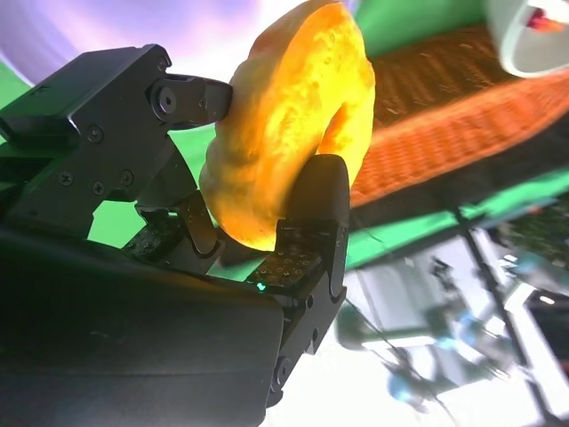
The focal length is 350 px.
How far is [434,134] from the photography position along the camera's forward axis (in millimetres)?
417

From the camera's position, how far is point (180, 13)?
0.198 meters

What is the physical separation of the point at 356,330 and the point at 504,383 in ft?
2.247

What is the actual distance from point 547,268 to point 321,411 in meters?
1.265

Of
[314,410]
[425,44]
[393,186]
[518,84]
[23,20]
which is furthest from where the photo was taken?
[314,410]

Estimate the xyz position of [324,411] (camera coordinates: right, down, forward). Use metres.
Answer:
(0.189, 1.044, 1.797)

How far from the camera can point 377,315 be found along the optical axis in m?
1.827

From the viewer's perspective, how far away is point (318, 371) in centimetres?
185.0

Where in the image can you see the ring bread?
(289, 124)

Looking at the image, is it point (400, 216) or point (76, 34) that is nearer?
point (76, 34)

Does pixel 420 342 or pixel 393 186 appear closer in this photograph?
pixel 393 186

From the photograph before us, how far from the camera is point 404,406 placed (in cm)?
172.3

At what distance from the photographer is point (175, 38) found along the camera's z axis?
21.2 cm

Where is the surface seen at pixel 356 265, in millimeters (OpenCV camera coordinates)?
(233, 181, 1184)

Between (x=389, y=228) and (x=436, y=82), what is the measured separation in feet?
1.959

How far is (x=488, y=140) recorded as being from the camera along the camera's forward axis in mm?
422

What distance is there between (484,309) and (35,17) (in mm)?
1813

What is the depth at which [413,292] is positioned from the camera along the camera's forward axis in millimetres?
1602
